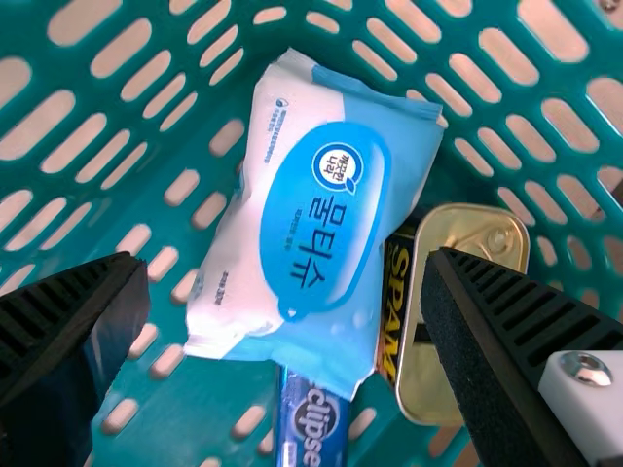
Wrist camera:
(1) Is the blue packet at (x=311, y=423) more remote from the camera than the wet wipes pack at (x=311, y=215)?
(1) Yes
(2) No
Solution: 1
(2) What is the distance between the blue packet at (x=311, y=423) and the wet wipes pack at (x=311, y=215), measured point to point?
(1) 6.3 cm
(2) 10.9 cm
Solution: 2
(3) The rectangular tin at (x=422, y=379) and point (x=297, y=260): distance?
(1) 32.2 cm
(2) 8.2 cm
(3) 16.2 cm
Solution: 2
